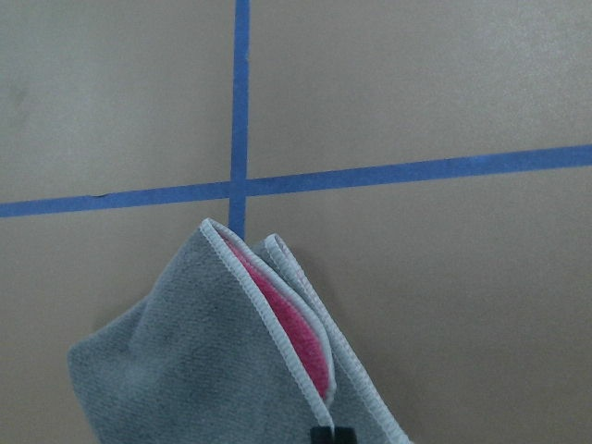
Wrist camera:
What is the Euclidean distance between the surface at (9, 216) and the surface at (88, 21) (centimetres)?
15.1 centimetres
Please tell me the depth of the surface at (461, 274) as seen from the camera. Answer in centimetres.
20.0 centimetres
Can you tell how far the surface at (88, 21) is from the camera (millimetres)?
311 millimetres
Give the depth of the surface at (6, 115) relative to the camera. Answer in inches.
12.3 inches
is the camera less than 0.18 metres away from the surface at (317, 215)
no
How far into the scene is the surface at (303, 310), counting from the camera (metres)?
0.191 metres
